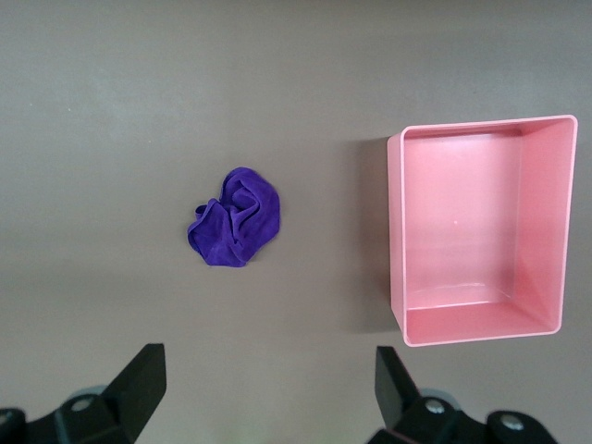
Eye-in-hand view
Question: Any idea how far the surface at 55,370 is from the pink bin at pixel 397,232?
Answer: 25.1in

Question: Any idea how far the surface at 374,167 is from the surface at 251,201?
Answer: 8.0in

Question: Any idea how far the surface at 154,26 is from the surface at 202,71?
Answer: 3.6in

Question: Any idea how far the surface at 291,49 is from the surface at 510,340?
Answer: 24.7in

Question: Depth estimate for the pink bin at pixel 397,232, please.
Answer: 21.0in

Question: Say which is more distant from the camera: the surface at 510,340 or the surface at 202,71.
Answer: The surface at 510,340

